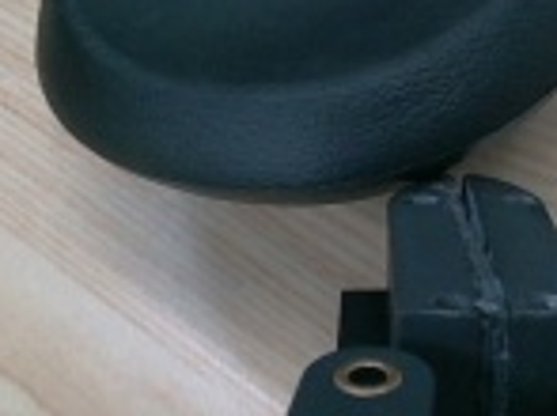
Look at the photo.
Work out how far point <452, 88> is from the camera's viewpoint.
3.1in
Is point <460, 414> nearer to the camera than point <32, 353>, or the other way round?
point <460, 414>
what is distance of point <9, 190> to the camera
6.5in
